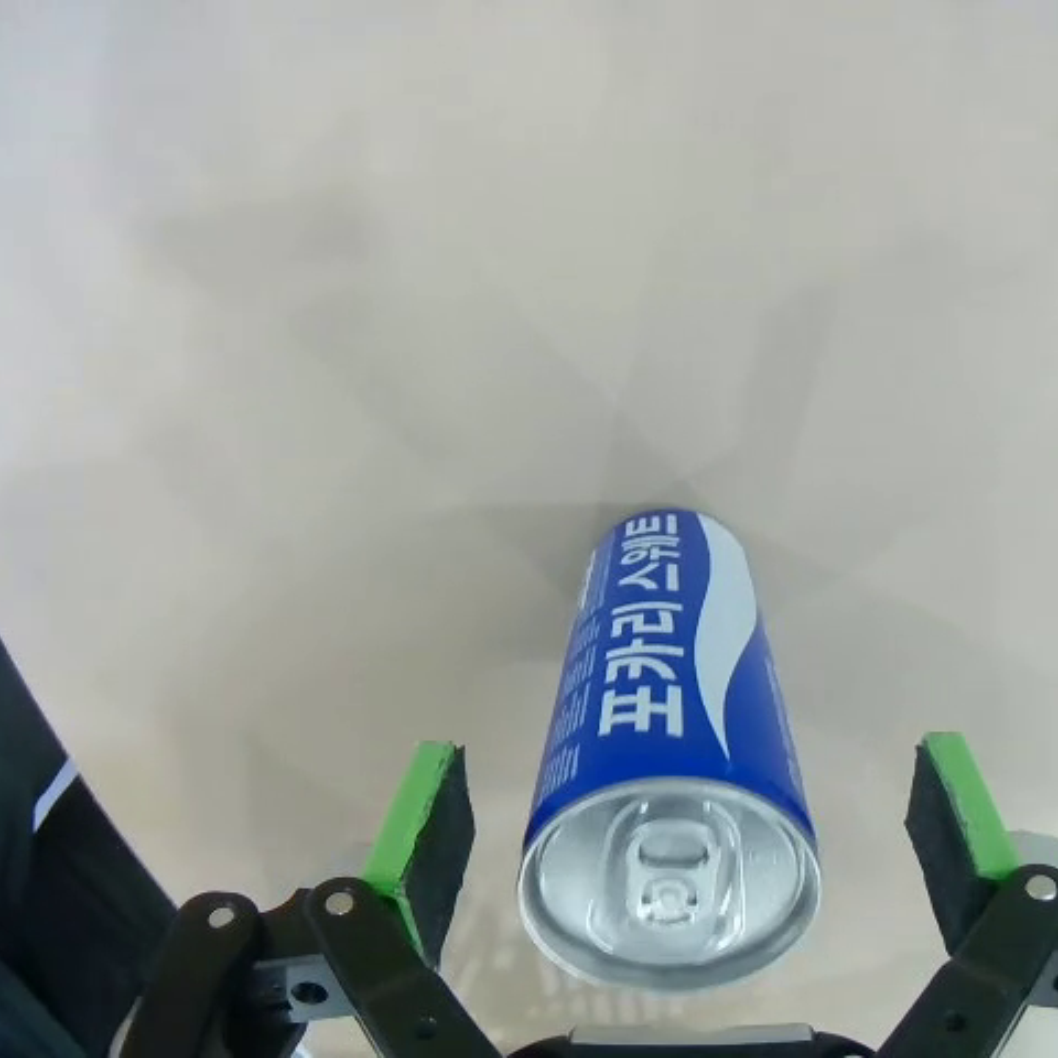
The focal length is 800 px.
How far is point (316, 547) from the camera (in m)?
0.24
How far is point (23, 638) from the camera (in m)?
0.26
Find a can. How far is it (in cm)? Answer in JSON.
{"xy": [671, 860], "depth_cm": 12.6}
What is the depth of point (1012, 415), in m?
0.22
